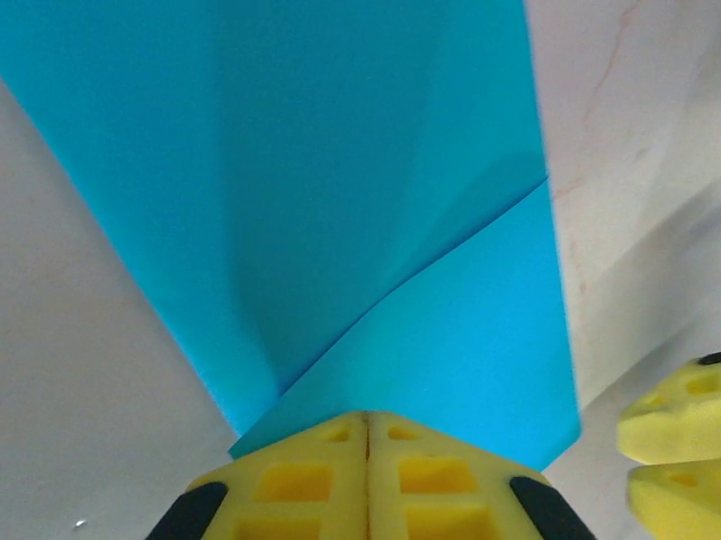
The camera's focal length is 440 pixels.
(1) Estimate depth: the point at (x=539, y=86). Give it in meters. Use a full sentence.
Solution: The estimated depth of the point at (x=539, y=86) from the camera is 0.109 m.
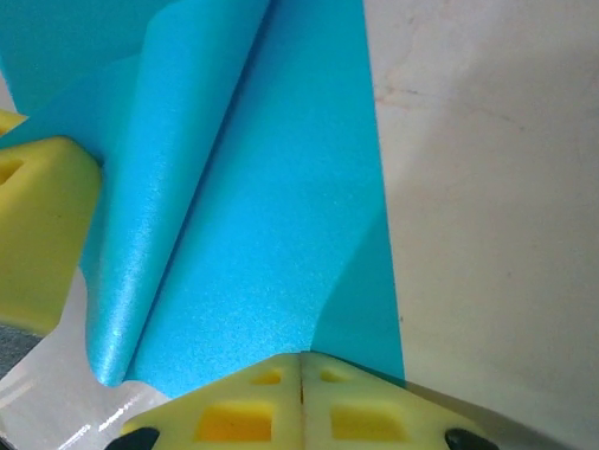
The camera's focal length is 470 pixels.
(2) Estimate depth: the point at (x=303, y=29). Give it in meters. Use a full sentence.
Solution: The estimated depth of the point at (x=303, y=29) from the camera is 0.063 m.
